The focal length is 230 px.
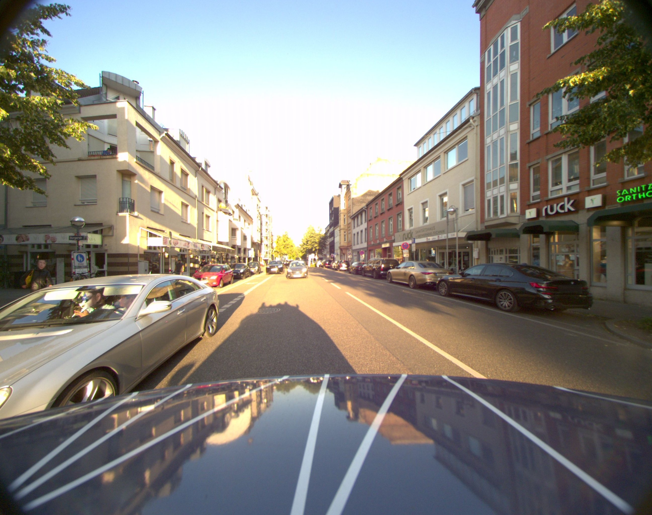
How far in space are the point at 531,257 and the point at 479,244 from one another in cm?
304

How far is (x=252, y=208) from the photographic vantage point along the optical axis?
162 ft

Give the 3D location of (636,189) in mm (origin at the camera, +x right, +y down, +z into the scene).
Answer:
(9699, -2204, 7182)

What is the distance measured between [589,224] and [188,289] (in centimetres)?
1147

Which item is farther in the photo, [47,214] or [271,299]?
[47,214]

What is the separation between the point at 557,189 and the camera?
9426 mm

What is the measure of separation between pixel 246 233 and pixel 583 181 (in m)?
41.3

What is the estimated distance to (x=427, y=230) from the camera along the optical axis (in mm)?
16590

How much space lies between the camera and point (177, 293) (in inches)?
160

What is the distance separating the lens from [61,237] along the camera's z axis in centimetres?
1165

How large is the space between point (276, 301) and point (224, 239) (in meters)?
22.0

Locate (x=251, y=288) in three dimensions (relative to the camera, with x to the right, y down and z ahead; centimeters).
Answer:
(-465, 172, 1415)

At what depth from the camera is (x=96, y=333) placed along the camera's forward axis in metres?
2.65

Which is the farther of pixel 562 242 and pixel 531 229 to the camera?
pixel 562 242

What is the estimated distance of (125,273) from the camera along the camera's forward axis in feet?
41.6

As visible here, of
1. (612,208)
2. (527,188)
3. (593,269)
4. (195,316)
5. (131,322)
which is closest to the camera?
(131,322)

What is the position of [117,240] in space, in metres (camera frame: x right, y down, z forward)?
(-11.67, -1.08, 12.73)

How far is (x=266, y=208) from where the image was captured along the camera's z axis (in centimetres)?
6241

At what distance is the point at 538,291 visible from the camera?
597cm

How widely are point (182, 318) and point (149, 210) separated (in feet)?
49.2

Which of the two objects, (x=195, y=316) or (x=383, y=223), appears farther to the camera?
(x=383, y=223)

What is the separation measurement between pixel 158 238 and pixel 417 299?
17059 mm

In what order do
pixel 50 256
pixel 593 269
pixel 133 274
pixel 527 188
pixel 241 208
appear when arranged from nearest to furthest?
pixel 593 269 → pixel 527 188 → pixel 133 274 → pixel 50 256 → pixel 241 208
